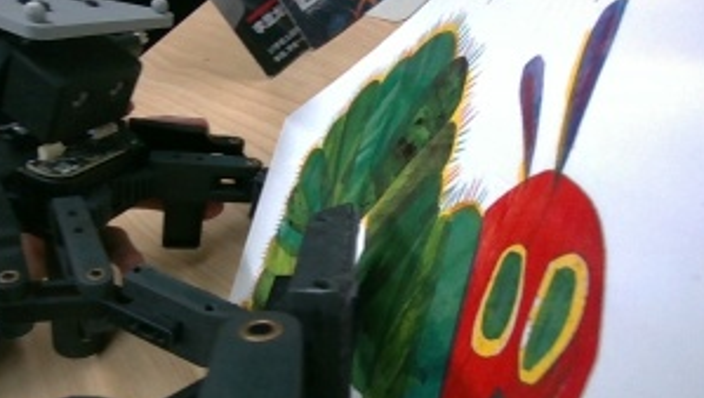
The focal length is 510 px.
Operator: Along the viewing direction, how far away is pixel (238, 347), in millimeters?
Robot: around 64 mm
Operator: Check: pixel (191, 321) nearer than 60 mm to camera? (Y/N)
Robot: N
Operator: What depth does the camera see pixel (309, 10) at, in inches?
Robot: around 13.8 in
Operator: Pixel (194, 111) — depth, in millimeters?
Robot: around 386 mm
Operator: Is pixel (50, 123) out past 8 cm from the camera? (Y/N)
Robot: Y
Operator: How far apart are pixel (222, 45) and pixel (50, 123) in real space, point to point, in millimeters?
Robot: around 279 mm
